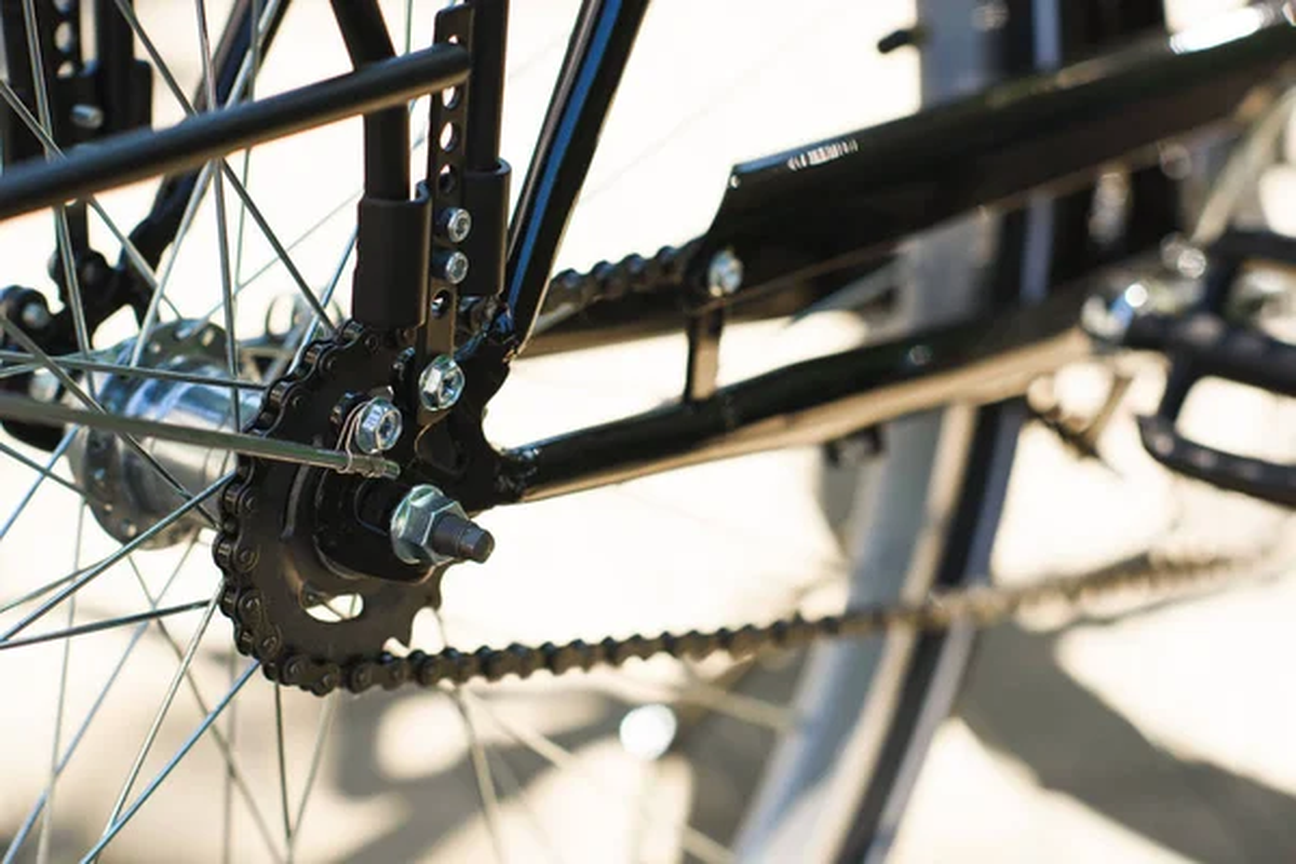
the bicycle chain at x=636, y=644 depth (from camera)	25.1 inches
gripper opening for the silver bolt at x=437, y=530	0.6 inches
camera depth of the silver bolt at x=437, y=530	21.3 inches
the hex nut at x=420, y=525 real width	0.6 inches
